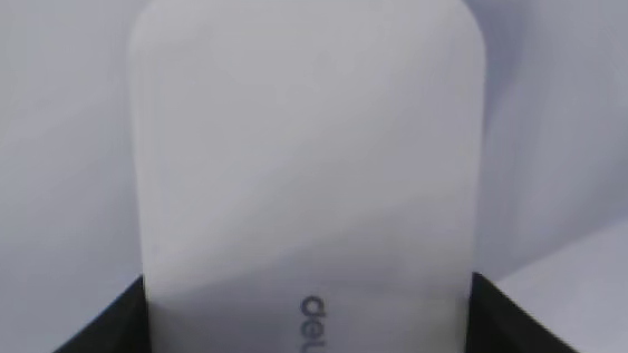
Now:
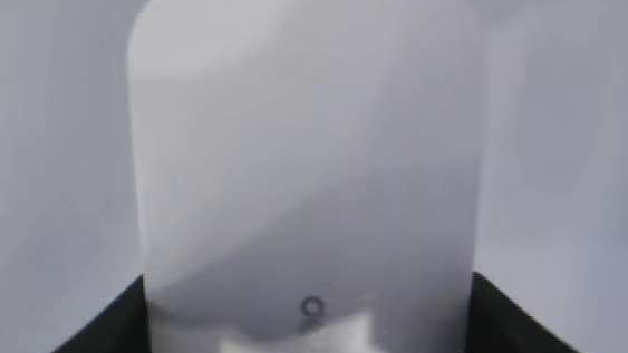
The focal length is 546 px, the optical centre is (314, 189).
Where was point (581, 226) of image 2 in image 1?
out of view
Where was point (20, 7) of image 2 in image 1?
out of view
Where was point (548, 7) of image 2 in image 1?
out of view
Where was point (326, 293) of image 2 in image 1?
moved
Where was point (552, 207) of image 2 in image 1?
out of view
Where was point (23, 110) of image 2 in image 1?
out of view
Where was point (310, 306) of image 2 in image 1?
moved
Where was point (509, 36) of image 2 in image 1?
out of view
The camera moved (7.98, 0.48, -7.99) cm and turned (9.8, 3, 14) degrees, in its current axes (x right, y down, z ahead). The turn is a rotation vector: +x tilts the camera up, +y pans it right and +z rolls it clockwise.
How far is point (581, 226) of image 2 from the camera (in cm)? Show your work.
In image 1: out of view, so can't triangulate
Estimated depth ~ 23.4 cm
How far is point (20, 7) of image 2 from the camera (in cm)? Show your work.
In image 1: out of view, so can't triangulate
Estimated depth ~ 20.2 cm
